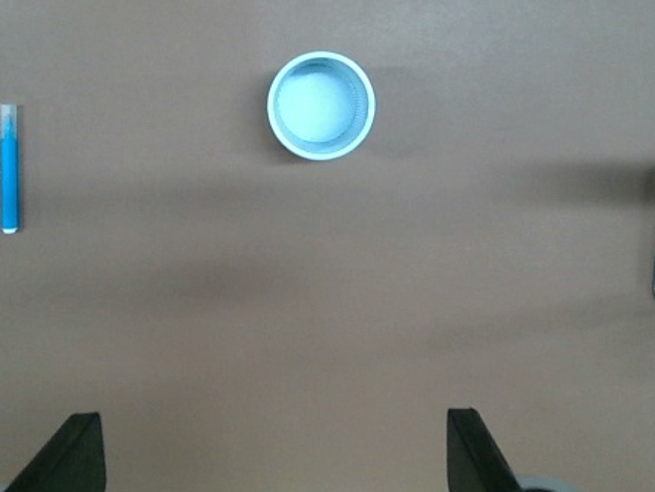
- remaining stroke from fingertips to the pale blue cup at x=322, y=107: 42.8cm
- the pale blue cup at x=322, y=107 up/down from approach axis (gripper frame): Up: 10.9cm
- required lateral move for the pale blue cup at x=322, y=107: Right
